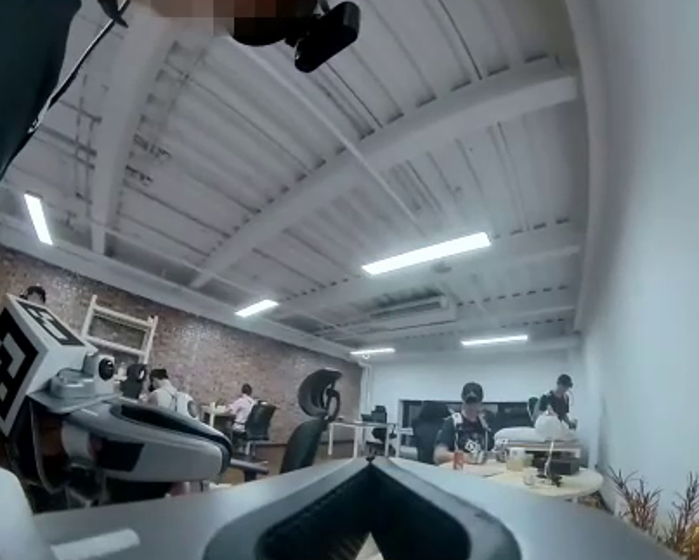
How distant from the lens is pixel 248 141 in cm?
215.0

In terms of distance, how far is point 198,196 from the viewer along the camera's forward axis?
109.24 inches

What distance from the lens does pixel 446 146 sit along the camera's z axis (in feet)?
6.601

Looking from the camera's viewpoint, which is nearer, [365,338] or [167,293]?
[167,293]

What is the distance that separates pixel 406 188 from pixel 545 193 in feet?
4.522

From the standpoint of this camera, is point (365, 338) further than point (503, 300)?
Yes

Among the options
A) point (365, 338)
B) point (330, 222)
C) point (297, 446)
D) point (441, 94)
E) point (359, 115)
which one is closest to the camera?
point (297, 446)

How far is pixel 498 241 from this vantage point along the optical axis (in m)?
2.848

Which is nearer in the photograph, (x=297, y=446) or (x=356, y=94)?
(x=297, y=446)

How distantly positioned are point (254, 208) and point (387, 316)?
2909 millimetres

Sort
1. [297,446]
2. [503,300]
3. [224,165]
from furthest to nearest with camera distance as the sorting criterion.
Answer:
[503,300], [224,165], [297,446]

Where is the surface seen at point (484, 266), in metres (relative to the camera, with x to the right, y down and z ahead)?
(1.576, -0.204, 2.862)

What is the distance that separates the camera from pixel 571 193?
206.7cm

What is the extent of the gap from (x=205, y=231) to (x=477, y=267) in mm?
3471

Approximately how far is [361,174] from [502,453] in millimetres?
2397

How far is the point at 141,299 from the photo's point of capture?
4.144 metres

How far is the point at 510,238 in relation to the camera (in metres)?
2.763

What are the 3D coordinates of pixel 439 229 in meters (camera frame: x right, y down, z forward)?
(1.020, -0.599, 2.924)

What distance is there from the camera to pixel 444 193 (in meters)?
2.451

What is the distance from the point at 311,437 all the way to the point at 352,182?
1.898 meters

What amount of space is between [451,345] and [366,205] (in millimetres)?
3638

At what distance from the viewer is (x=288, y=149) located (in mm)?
2229

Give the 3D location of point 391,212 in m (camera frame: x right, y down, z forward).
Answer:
(0.429, -0.721, 2.758)
